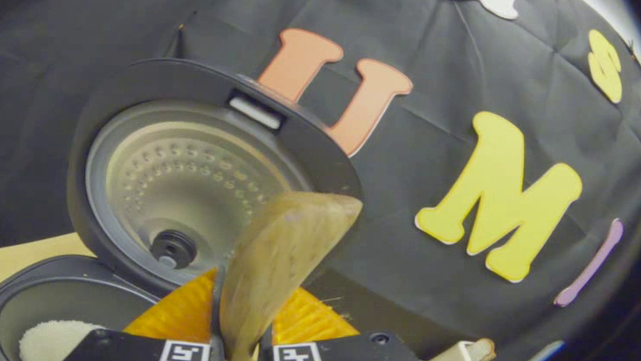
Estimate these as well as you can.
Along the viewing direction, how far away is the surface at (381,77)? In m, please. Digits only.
0.59
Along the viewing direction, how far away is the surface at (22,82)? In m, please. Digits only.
0.35
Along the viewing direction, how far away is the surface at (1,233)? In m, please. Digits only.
0.43
